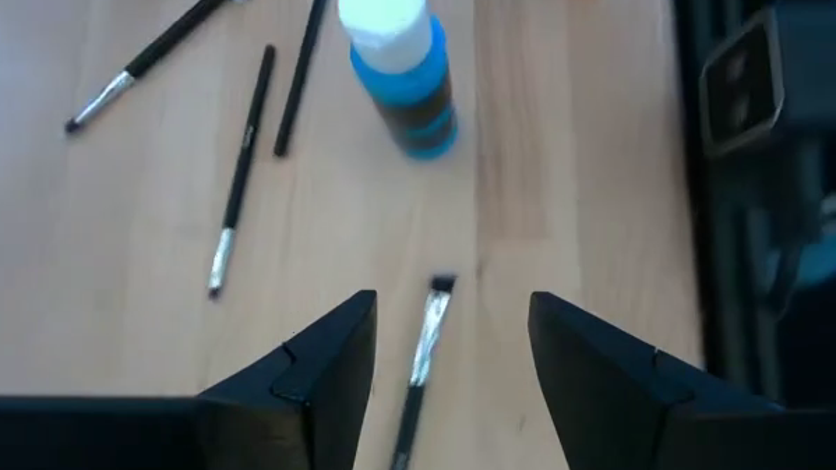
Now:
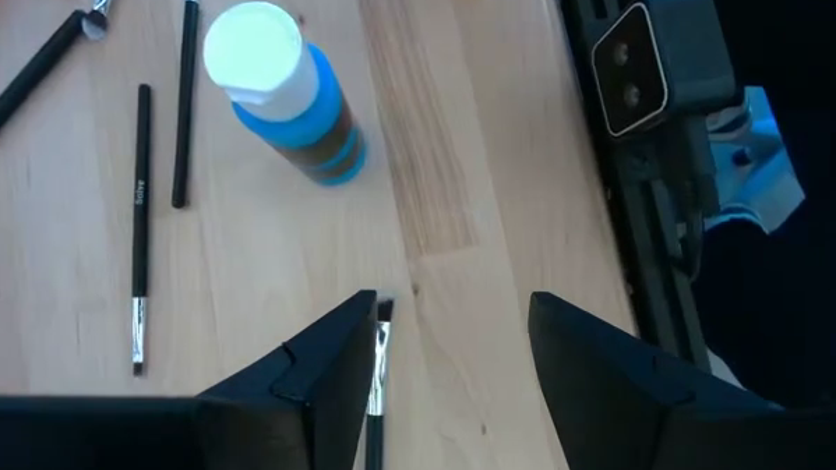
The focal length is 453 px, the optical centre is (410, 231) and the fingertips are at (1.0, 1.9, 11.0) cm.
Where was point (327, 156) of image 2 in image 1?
[421, 123]
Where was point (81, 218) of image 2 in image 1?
[196, 152]
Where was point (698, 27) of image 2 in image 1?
[827, 47]
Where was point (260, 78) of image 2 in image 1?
[383, 20]
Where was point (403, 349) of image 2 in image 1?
[457, 325]
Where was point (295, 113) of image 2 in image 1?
[404, 67]
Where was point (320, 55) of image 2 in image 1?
[435, 19]
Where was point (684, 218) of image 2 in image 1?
[779, 244]
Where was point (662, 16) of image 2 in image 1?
[784, 35]
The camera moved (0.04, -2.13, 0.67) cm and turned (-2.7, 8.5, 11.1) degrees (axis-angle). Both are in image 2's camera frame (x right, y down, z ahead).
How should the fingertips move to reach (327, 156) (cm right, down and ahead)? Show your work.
Same point in image 1: (421, 123)
Lens distortion: small
Corrected for the turn = (421, 123) rotated by (2.7, -8.5, -11.1) degrees = (330, 105)
Shift in y = 105 - 156 = -51 px
Pixels from centre = 105 - 231 = -126 px
Depth = (focal length × move down - pixels from centre × move ahead) / shift = (453 × (-2.13) - (-126) × 0.67) / (-51) = (-964.89 - (-84.42)) / (-51) = -880.47 / (-51) = 17.3 cm
Right of the camera = (x - centre x) × depth / focal length = (327 - 410) × 17.3 / 453 = -3.2 cm
Down from the camera = (y - centre y) × depth / focal length = (156 - 231) × 17.3 / 453 = -2.9 cm
From the fingertips = (right, down, depth) - fingertips = (-3.2, -2.9, 17.3) - (1.0, 1.9, 11.0) = (-4.2, -4.8, 6.3) cm
Between the fingers? no
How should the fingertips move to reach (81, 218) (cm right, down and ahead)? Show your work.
Same point in image 1: (196, 152)
Lens distortion: small
Corrected for the turn = (196, 152) rotated by (2.7, -8.5, -11.1) degrees = (90, 176)
Shift in y = 176 - 218 = -42 px
Pixels from centre = 176 - 231 = -55 px
Depth = (focal length × move down - pixels from centre × move ahead) / shift = (453 × (-2.13) - (-55) × 0.67) / (-42) = (-964.89 - (-36.85)) / (-42) = -928.04 / (-42) = 22.1 cm
Right of the camera ≈ -16.2 cm
Down from the camera ≈ -0.7 cm
From the fingertips = (right, down, depth) - fingertips = (-16.2, -0.7, 22.1) - (1.0, 1.9, 11.0) = (-17.2, -2.6, 11.1) cm
Between the fingers? no
